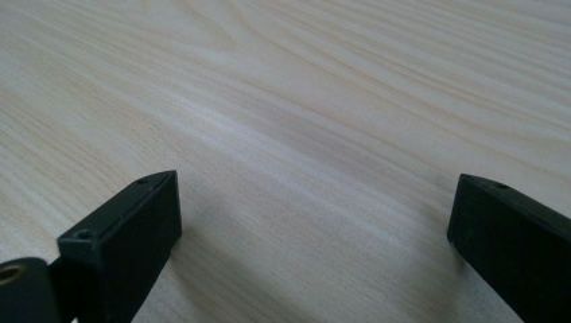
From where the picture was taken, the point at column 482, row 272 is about 77 millimetres away.
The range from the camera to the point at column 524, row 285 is 65 millimetres.
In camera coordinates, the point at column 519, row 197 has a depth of 71 millimetres.
